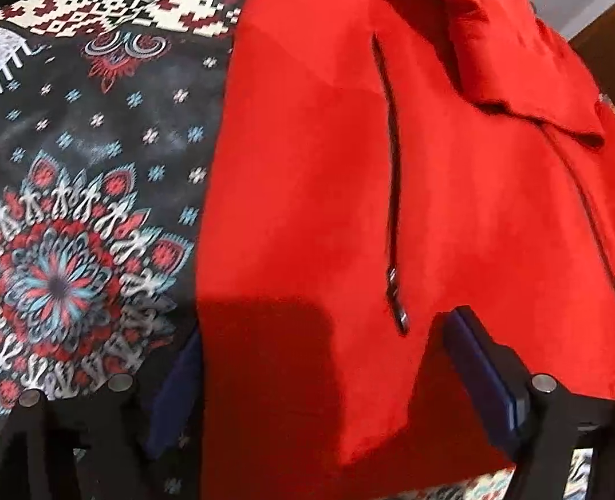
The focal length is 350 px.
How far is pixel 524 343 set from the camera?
13.0 cm

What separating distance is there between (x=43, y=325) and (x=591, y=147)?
41.0 centimetres

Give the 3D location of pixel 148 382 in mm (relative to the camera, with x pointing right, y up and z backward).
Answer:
(-38, -32, -75)

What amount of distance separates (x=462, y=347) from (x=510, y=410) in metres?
0.03

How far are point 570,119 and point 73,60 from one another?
0.37 meters

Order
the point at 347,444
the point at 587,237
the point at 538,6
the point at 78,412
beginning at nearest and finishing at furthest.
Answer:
1. the point at 78,412
2. the point at 347,444
3. the point at 587,237
4. the point at 538,6

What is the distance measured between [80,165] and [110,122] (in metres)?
0.02

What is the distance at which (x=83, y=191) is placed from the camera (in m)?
0.12

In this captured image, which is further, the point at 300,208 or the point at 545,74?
the point at 545,74

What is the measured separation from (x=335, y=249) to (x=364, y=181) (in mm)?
28

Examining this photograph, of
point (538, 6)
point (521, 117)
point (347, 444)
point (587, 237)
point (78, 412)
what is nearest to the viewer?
point (78, 412)

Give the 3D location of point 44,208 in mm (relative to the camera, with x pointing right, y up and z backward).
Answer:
(-103, 13, -108)

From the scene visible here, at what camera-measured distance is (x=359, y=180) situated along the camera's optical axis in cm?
12.3

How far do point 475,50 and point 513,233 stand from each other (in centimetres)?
11.7

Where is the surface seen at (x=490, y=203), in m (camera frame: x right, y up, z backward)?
(0.091, 0.022, -0.157)

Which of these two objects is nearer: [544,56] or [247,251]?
[247,251]

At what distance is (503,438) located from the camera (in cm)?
6.4

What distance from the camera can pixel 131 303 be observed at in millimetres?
111

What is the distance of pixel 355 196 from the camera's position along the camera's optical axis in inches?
4.74

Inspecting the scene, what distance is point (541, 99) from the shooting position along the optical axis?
0.732 ft

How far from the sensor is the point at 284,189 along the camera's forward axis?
117 millimetres

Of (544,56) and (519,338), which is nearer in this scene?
(519,338)

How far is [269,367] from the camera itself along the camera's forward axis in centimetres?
10.0
